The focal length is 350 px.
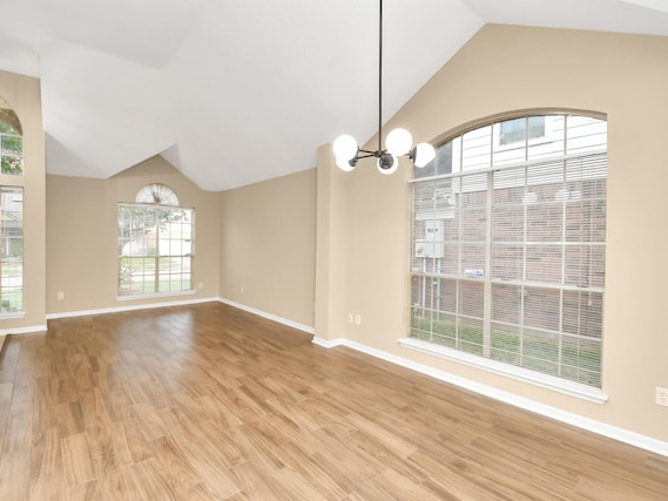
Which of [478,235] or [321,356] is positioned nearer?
[478,235]

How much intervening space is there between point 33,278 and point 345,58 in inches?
207

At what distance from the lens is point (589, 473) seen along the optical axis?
214 cm

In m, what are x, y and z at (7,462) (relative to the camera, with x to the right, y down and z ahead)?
(-2.00, 1.30, 2.04)

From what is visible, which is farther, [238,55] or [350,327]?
[350,327]

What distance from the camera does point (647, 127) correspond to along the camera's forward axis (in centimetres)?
242

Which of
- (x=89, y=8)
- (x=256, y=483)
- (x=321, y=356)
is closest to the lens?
(x=256, y=483)

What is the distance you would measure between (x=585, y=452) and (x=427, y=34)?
3.43 m

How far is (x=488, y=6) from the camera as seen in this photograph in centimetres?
275

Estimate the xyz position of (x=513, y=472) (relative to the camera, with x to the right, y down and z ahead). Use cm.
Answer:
(109, 135, 213)

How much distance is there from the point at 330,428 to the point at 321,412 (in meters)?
0.25

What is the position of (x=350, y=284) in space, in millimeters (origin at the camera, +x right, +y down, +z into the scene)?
(210, 450, 4560)

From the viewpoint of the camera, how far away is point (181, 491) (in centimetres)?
186

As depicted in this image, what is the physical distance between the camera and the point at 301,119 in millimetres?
4231

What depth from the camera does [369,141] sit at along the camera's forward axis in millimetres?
4326

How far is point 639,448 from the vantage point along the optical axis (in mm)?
2410

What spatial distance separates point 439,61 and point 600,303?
2.56m

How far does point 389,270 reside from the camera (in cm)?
404

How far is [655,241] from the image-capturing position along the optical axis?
94.3 inches

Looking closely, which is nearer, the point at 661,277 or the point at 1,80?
the point at 661,277

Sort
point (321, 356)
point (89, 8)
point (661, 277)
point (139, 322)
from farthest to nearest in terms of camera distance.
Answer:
point (139, 322) > point (321, 356) > point (89, 8) > point (661, 277)

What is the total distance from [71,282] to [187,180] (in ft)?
9.18

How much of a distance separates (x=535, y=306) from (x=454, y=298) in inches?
29.3
